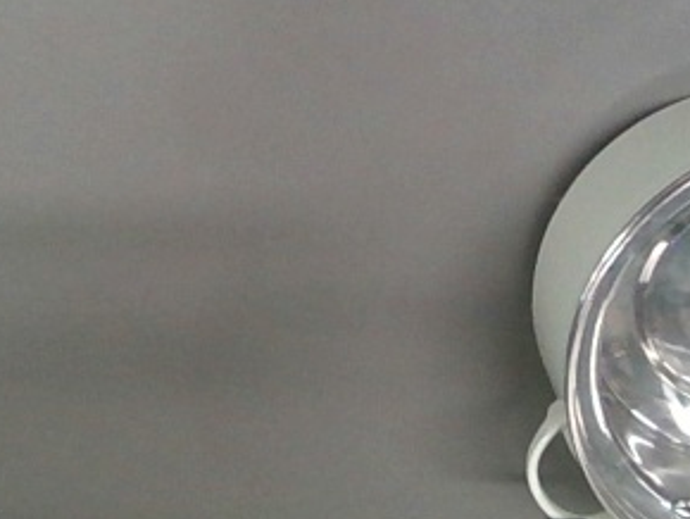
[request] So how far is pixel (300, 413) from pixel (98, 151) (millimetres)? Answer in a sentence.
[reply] The straight-line distance between pixel (300, 413) and pixel (98, 151) is 220 mm.
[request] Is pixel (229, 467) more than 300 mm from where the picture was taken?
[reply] yes
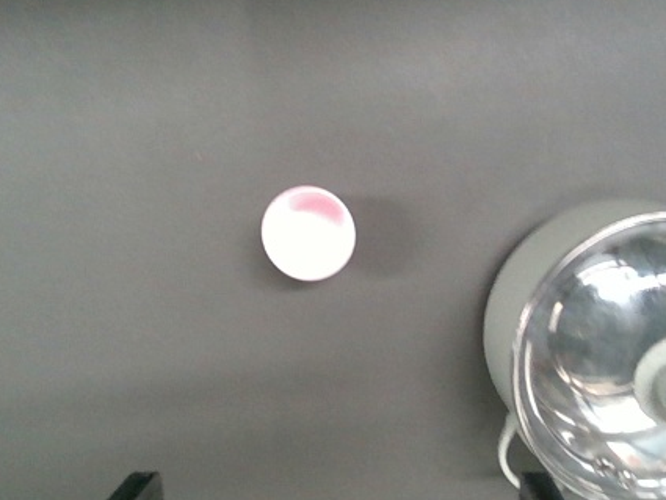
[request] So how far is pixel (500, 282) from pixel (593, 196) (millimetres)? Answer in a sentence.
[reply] The straight-line distance between pixel (500, 282) and pixel (593, 196) is 126 mm.
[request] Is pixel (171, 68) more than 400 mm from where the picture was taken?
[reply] yes
